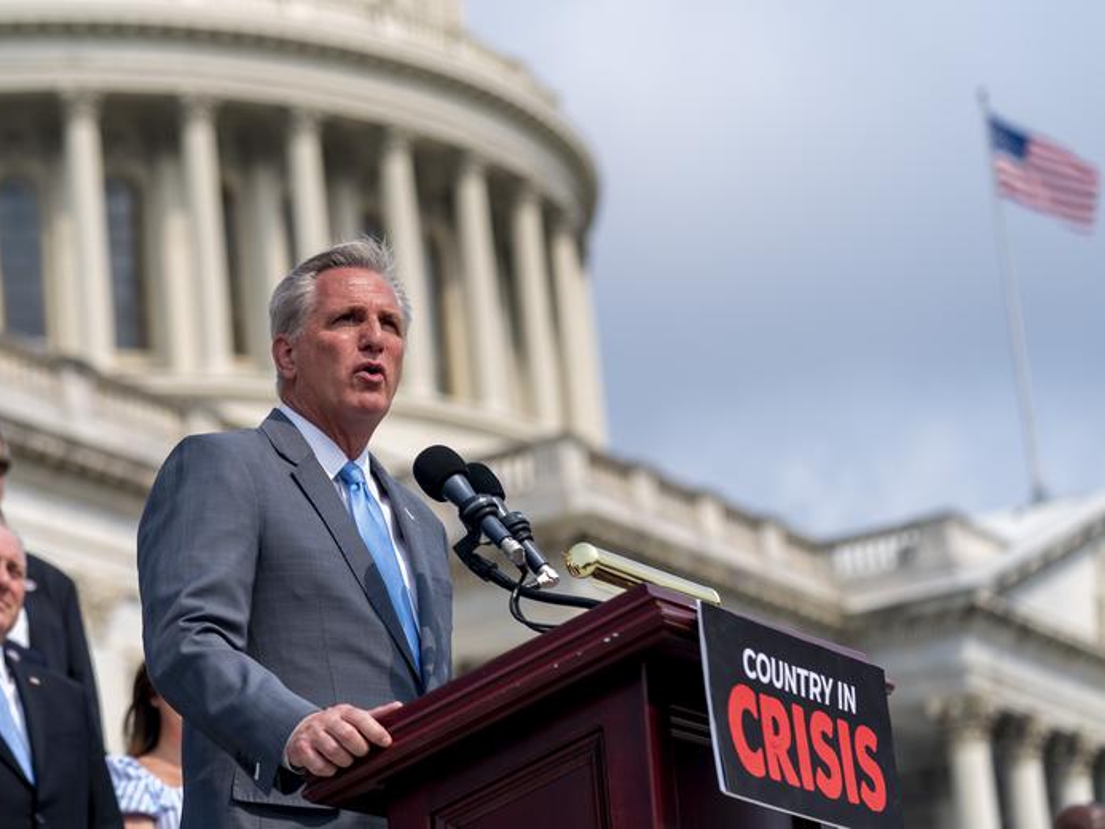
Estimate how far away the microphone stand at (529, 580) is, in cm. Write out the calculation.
Opposite edges: (460, 538), (591, 609)
True size across the line of sight ~ 28.8 cm
Size in pixels = sqrt((591 - 460)**2 + (609 - 538)**2) = 149 px
Focal length ~ 2950 px
Distance from the camera = focal length * true size / size in pixels = 2950 * 28.8 / 149 = 570.2 cm
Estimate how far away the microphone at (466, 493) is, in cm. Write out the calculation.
Opposite edges: (412, 467), (526, 557)
True size across the line of sight ~ 29.0 cm
Size in pixels = sqrt((526 - 412)**2 + (557 - 467)**2) = 145 px
Distance from the camera = focal length * true size / size in pixels = 2950 * 29.0 / 145 = 590.0 cm
